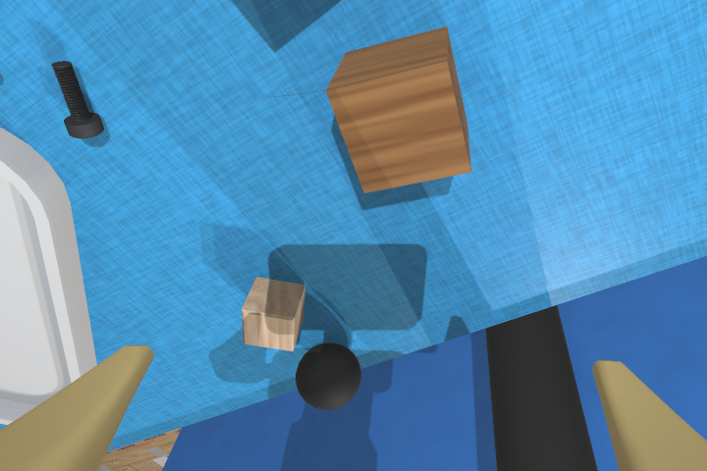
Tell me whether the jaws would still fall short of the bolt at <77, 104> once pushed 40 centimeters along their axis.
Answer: no
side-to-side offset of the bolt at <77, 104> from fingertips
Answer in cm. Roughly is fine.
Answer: left by 15 centimeters
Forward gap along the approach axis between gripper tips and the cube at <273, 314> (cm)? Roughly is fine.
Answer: 12 centimeters
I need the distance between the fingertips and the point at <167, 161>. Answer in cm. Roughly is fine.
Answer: 20 centimeters
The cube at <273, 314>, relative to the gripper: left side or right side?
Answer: left
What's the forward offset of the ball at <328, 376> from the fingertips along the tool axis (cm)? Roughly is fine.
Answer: 12 centimeters
